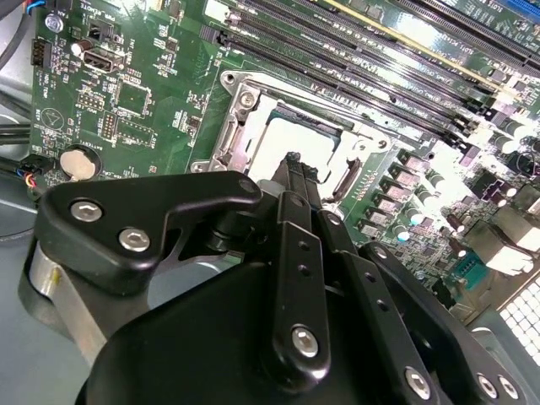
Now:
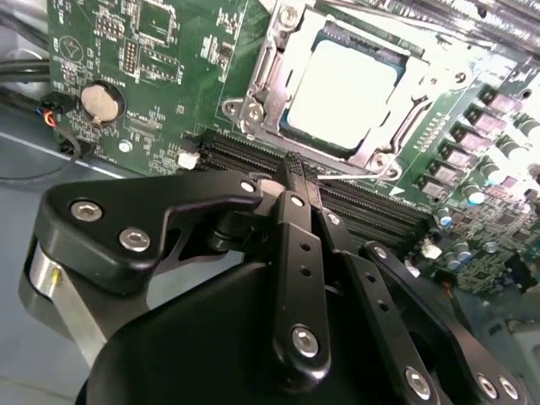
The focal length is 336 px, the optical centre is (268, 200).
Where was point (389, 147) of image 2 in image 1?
[332, 197]
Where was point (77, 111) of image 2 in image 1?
[53, 171]
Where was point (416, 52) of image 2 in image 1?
[347, 126]
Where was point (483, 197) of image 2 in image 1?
[408, 234]
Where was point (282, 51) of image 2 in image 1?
[242, 124]
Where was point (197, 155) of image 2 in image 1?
hidden
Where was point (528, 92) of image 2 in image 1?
[432, 154]
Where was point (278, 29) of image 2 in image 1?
[238, 108]
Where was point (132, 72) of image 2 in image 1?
[109, 138]
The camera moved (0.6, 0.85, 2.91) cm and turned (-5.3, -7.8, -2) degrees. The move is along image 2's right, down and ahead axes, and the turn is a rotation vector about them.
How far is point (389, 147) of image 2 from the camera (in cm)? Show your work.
Match in image 1: (332, 197)
Lens distortion: small
Corrected for the turn = (332, 197) rotated by (5.3, 7.8, 2) degrees = (382, 168)
Disparity in y = 168 - 147 = 21 px
Pixels from centre = 168 - 200 = -32 px
Depth = (focal length · move down - pixels from centre · move ahead) / disparity = (336 · 0.85 - (-32) · 2.91) / 21 = (285.6 - (-93.12)) / 21 = 378.72 / 21 = 18.0 cm
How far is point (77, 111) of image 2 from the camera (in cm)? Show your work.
Match in image 1: (53, 171)
Lens distortion: small
Corrected for the turn = (53, 171) rotated by (5.3, 7.8, 2) degrees = (112, 136)
Disparity in x = 112 - 77 = 35 px
Pixels from centre = 112 - 268 = -156 px
Depth = (focal length · move right - pixels from centre · move ahead) / disparity = (336 · 0.6 - (-156) · 2.91) / 35 = (201.6 - (-453.96)) / 35 = 655.56 / 35 = 18.7 cm
